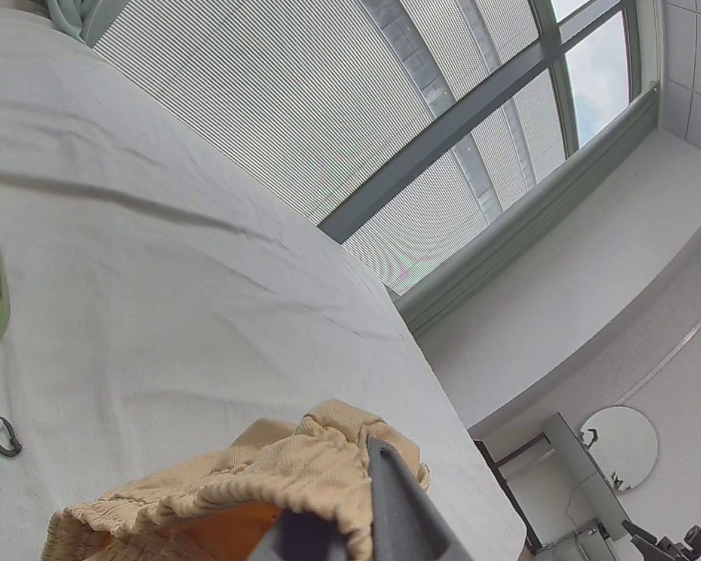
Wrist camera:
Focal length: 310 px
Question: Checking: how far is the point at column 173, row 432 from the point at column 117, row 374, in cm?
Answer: Somewhere around 8.4 cm.

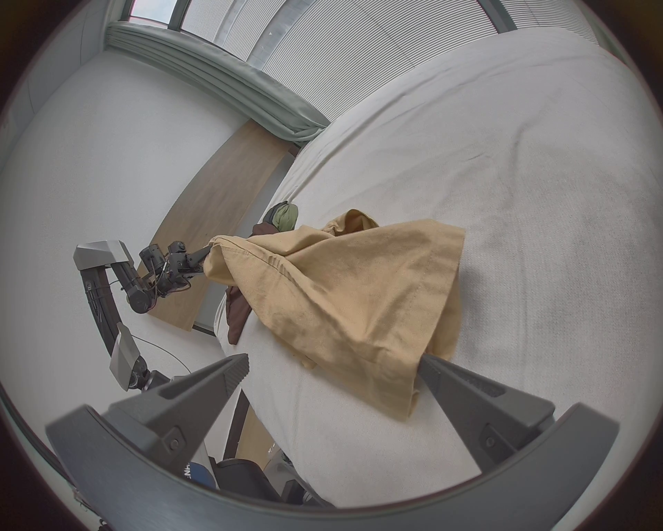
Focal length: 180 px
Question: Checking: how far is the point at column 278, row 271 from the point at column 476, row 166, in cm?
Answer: Somewhere around 28.9 cm.

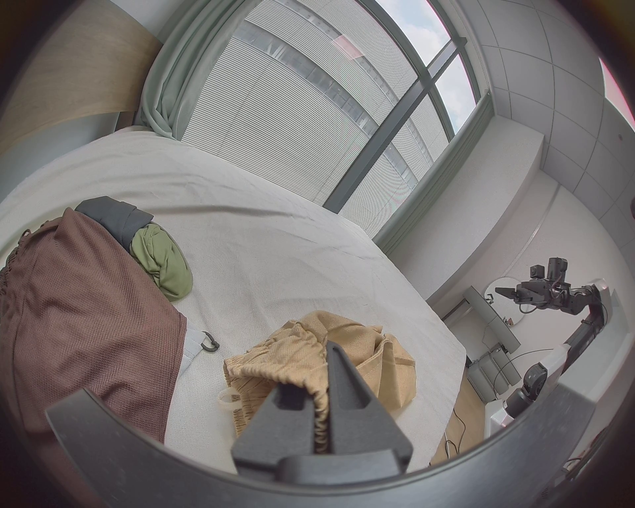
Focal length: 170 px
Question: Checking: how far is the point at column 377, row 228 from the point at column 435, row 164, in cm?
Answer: Somewhere around 98.7 cm.

